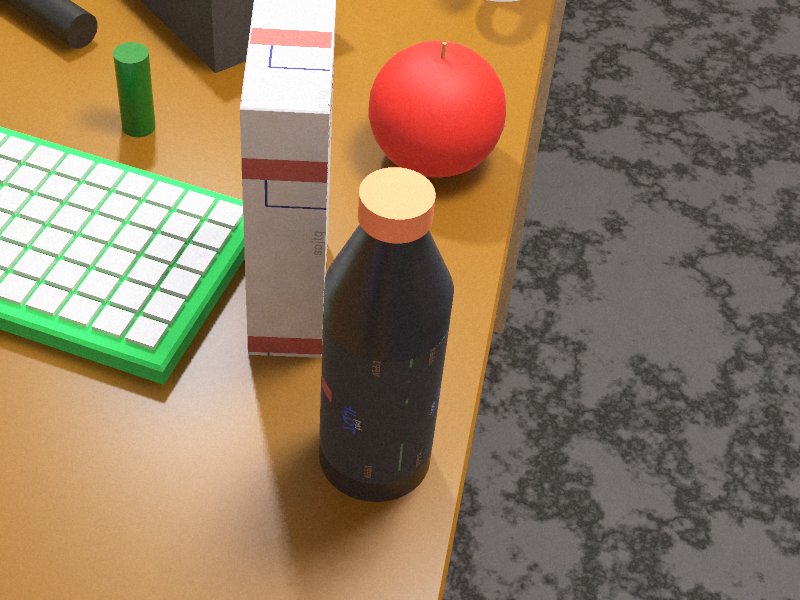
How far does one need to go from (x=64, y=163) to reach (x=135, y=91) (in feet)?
0.199

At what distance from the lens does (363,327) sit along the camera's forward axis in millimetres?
526

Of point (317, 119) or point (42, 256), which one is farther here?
point (42, 256)

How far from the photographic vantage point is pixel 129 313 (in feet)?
2.173

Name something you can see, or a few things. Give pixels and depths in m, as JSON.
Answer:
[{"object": "box", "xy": [287, 173], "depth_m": 0.577}]

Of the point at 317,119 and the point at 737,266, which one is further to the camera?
the point at 737,266

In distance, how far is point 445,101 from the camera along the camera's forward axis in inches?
28.29

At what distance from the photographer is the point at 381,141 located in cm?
74.6

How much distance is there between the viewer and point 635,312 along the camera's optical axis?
1.833 metres

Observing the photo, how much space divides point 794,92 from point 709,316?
578 mm

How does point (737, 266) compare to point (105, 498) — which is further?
point (737, 266)

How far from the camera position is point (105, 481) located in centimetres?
61.2

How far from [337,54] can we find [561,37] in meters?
1.489

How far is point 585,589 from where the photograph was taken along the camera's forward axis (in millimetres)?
1524

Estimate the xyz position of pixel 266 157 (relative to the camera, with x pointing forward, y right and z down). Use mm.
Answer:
(570, -59, -63)

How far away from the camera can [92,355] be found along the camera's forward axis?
65.6cm

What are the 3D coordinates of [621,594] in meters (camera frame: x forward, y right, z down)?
(1.523, 0.262, 0.348)

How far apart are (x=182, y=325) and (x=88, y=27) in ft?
0.874
